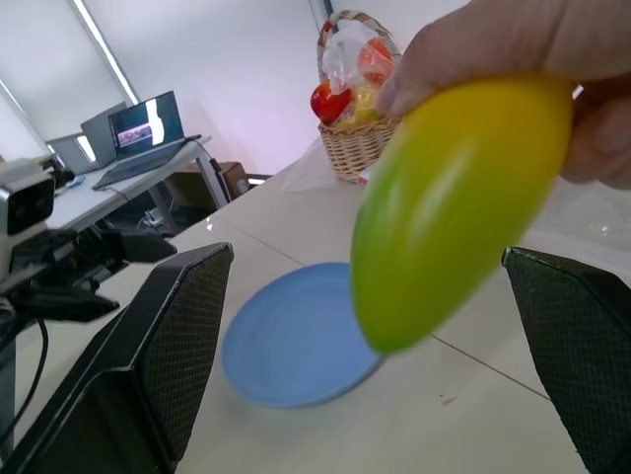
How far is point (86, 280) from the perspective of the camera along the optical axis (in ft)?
1.072

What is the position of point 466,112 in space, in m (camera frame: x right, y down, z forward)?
(0.045, -0.036, 0.112)

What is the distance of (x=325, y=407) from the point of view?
33.7cm

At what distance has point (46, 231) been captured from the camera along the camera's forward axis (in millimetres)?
310

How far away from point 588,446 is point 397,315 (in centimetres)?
5.4

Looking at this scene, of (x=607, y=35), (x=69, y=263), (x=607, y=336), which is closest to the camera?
(x=607, y=336)

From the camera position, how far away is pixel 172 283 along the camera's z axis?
0.072 m

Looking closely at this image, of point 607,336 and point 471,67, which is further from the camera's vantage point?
point 471,67

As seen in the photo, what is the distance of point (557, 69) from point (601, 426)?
87 millimetres

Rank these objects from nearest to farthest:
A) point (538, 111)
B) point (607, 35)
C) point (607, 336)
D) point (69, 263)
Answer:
point (607, 336) → point (607, 35) → point (538, 111) → point (69, 263)

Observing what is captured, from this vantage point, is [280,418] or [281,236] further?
[281,236]

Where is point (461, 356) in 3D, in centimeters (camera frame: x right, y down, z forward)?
(12.9, 10.5, 33.6)

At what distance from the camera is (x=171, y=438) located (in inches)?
2.59

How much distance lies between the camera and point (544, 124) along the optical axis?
11.1 cm

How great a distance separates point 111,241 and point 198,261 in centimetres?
28.3

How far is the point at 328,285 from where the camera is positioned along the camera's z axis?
0.471m

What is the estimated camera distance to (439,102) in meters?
0.120

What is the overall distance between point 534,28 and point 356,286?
3.38 inches

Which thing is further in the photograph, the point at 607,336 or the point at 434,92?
the point at 434,92

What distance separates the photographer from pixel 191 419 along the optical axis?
7.4 cm

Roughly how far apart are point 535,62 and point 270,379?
0.343 meters

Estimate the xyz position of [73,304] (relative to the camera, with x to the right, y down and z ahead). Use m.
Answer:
(-0.168, 0.048, 0.272)

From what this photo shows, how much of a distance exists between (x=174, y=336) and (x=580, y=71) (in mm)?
115
